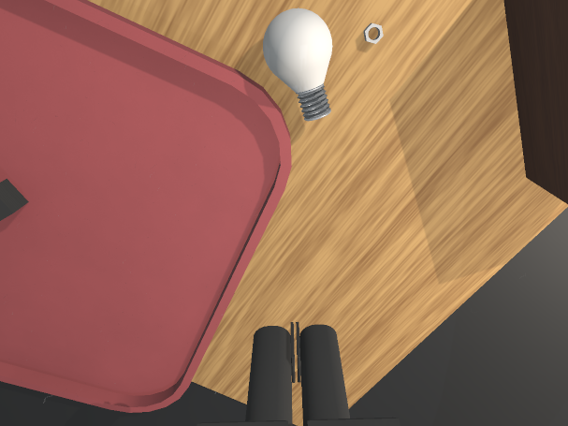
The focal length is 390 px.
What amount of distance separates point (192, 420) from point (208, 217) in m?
0.228

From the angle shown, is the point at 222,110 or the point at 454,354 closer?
the point at 222,110

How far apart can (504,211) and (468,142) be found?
0.063m

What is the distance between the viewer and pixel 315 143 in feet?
0.824

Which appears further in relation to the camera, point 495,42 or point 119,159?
point 119,159

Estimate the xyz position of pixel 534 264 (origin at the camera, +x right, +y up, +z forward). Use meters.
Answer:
(0.196, -0.040, 0.299)

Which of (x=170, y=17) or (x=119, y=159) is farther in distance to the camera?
(x=119, y=159)

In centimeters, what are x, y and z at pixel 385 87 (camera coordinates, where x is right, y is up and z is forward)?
(6.3, 7.7, 23.6)

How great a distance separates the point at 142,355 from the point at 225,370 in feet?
0.235

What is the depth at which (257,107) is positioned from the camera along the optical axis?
0.237 metres

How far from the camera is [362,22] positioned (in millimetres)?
219

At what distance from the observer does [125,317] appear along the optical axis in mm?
311

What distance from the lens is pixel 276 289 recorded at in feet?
0.998

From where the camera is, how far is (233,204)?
267 mm

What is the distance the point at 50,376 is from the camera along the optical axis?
33.8 centimetres

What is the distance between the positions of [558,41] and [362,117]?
0.104 metres

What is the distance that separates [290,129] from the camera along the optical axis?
0.247 metres
